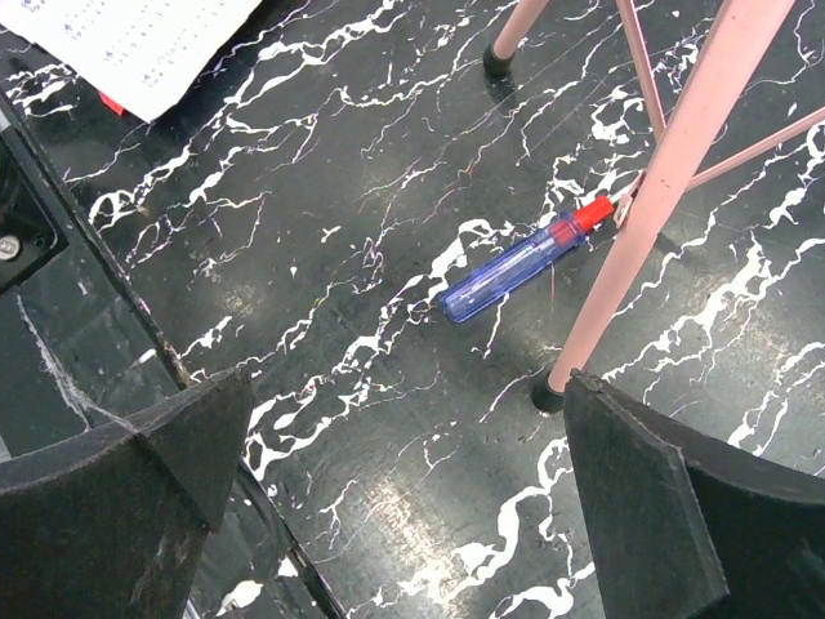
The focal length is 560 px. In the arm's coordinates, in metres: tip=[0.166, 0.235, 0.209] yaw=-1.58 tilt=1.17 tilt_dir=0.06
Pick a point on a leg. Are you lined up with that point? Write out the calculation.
Leg: at (740, 25)
Going straight down, the gripper lands at: (469, 436)
Error right in the picture ≈ 0.091 m
Error up in the picture ≈ 0.083 m
Picture right, in the arm's axes = (cos(yaw), sin(yaw)) = (cos(-1.58), sin(-1.58)) = (-0.009, -1.000)
Picture up, in the arm's axes = (-sin(yaw), cos(yaw)) = (1.000, -0.009)
Move = error right · picture right + error up · picture up = 0.091 · (-0.009, -1.000) + 0.083 · (1.000, -0.009) = (0.082, -0.092) m
New position = tip + move = (0.166, 0.235) + (0.082, -0.092) = (0.248, 0.143) m
Length of the move = √(0.082² + (-0.092)²) = 0.123 m
Lined up (within 0.02 m)? 0.123 ≥ 0.02, so no
